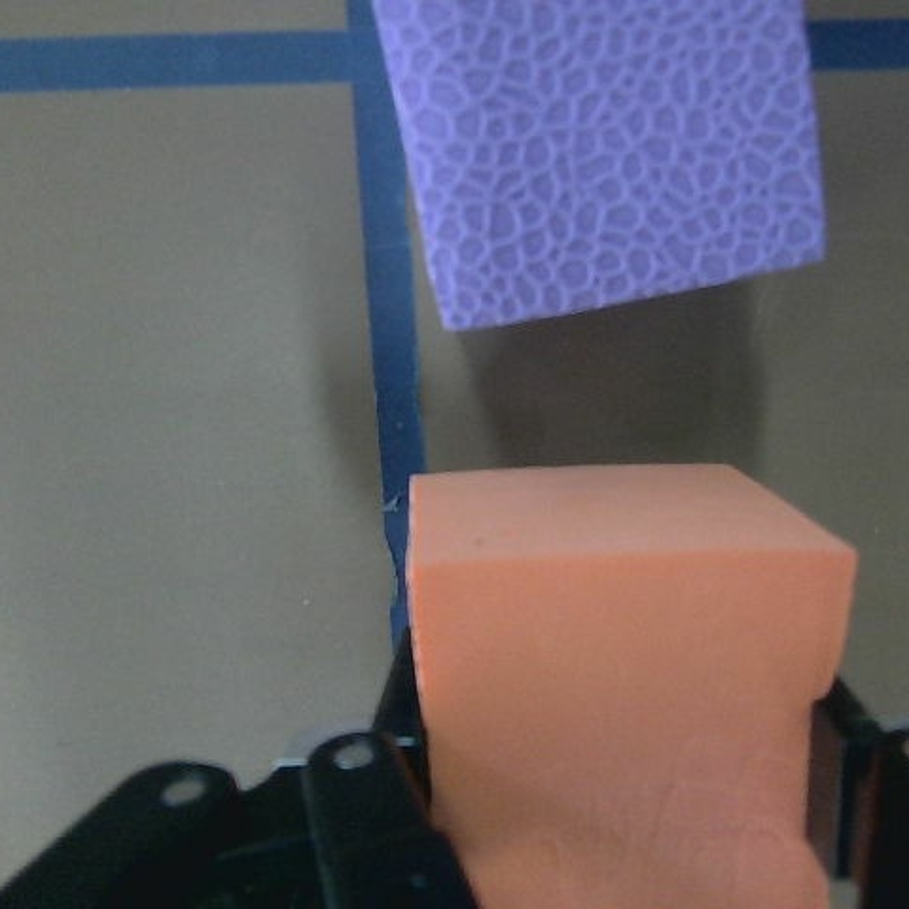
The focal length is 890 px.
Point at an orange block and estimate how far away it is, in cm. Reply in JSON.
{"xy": [629, 629], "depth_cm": 12.2}
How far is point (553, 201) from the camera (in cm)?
12.4
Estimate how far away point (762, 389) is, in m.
0.204
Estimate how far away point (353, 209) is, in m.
0.187
